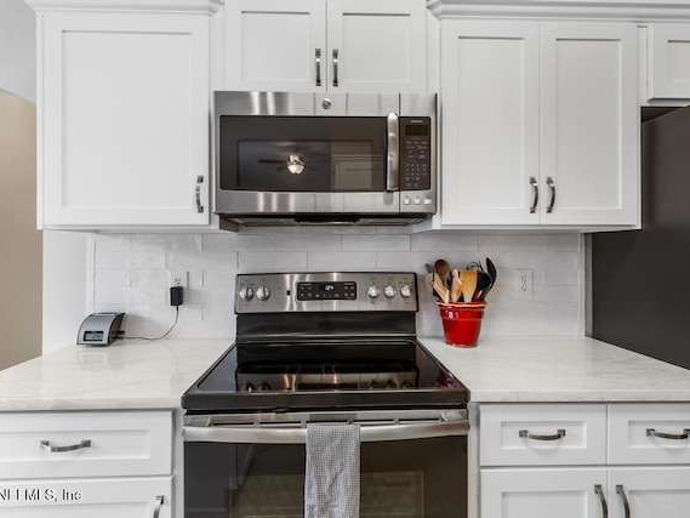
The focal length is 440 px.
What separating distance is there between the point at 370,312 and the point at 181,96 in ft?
3.51

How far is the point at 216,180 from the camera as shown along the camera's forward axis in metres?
1.47

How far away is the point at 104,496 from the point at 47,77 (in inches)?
52.1

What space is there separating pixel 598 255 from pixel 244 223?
4.83 feet

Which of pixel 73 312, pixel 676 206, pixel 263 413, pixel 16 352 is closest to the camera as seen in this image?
pixel 263 413

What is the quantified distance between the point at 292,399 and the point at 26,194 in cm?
271

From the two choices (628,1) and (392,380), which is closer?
(392,380)

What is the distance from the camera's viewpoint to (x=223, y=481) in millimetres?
1148

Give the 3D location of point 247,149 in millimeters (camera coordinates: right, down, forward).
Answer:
(-325, -365, 1468)

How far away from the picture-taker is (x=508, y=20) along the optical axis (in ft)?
5.08

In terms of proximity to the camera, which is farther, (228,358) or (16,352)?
(16,352)

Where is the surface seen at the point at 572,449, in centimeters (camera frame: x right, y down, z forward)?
(62, 52, 121)

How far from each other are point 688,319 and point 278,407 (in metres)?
1.28

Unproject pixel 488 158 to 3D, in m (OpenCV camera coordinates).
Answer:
(0.50, -0.35, 1.55)

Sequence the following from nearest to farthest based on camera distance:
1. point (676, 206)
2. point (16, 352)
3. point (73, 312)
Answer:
1. point (676, 206)
2. point (73, 312)
3. point (16, 352)

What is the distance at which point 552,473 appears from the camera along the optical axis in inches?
47.5

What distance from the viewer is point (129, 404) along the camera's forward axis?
113 cm

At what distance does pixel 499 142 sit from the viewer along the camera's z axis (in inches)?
60.9

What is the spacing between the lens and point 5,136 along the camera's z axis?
285 centimetres

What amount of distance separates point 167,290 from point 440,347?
3.75 ft

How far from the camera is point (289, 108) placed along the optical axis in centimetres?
147

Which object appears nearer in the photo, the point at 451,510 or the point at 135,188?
the point at 451,510

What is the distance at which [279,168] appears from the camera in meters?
1.48
